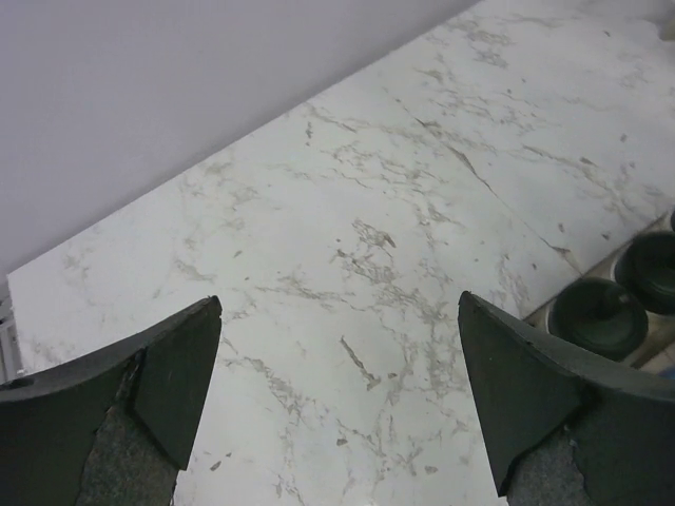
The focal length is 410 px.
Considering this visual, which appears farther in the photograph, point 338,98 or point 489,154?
point 338,98

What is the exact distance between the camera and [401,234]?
48.4 centimetres

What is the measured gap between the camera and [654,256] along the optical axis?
12.12 inches

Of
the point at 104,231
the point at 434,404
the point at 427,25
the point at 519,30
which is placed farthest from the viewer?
the point at 427,25

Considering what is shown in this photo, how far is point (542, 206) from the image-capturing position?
46.9 cm

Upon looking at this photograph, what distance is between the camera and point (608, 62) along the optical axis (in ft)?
1.792

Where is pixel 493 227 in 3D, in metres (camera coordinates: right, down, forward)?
(0.169, -0.031, 0.469)

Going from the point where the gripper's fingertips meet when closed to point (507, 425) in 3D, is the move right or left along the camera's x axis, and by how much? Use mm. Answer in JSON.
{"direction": "right", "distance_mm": 44}

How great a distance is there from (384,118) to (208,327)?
0.493 m

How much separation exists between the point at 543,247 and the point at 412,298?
0.153 m

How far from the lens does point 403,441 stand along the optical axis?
0.386m

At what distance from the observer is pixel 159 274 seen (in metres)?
0.517

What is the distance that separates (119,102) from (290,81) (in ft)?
0.738

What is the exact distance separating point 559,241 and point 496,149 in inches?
5.63

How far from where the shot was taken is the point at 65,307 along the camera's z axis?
519 millimetres

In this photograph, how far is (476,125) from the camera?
53.7 cm

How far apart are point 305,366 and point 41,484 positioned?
1.239 feet

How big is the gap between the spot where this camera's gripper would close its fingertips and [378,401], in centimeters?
28.8

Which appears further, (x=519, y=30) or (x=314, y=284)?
(x=519, y=30)

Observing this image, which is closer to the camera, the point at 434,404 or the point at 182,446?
the point at 182,446

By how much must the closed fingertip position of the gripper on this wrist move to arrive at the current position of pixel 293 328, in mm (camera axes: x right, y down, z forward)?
(-53, 63, 306)

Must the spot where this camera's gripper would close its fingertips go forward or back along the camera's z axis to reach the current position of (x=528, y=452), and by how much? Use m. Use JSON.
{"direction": "back", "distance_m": 0.055}

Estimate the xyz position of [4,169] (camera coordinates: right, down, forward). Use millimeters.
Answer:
(-387, -97, 467)

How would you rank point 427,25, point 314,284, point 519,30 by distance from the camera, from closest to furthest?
point 314,284
point 519,30
point 427,25

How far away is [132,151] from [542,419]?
57.4 centimetres

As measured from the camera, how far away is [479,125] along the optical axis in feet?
1.758

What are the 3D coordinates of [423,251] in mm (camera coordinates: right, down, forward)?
(90, -4, 470)
